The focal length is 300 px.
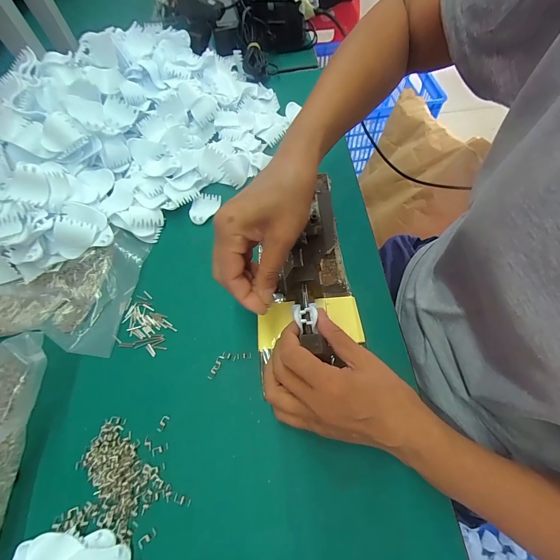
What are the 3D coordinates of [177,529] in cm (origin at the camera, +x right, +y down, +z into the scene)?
(-8.7, 21.2, 25.1)

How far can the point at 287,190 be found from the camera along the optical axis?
22.8 cm

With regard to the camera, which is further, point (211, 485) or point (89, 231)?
point (89, 231)

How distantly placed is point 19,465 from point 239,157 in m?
0.41

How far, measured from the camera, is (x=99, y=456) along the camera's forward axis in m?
0.27

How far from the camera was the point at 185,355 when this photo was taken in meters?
0.32

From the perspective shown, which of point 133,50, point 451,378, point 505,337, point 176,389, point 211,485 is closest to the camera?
point 505,337

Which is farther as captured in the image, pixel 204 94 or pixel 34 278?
pixel 204 94

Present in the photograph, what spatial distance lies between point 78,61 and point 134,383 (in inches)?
16.59

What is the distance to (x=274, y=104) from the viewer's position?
481mm

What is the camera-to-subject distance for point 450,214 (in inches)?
26.96

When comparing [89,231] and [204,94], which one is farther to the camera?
[204,94]

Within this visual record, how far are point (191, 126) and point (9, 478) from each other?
18.44 inches

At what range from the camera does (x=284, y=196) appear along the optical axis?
228 millimetres

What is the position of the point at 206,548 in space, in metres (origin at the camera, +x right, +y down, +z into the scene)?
(-0.062, 0.226, 0.249)

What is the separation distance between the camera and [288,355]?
0.785 ft

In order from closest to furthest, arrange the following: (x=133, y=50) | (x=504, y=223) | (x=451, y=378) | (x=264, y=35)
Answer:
(x=504, y=223) < (x=451, y=378) < (x=133, y=50) < (x=264, y=35)

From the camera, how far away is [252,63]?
0.50m

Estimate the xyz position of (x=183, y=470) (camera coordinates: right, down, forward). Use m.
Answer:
(-0.088, 0.173, 0.269)

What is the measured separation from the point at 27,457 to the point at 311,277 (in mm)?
318

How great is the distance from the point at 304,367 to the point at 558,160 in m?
0.22

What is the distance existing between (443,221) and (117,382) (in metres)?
0.72

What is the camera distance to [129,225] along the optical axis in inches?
14.51
